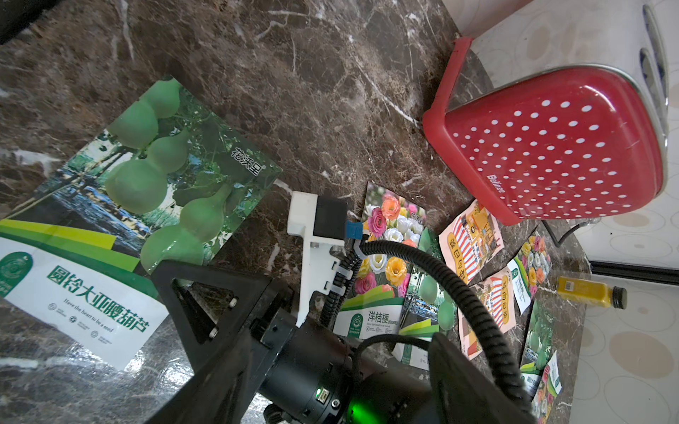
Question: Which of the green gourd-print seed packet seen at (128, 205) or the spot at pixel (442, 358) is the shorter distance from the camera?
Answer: spot at pixel (442, 358)

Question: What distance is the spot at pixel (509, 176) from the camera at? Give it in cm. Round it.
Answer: 33

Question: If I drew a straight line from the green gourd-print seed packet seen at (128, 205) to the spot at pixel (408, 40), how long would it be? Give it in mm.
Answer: 381

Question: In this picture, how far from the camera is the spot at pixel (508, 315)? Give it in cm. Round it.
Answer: 46

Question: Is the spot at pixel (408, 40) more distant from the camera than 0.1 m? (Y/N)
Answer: Y

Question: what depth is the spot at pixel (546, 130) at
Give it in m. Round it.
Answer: 0.26

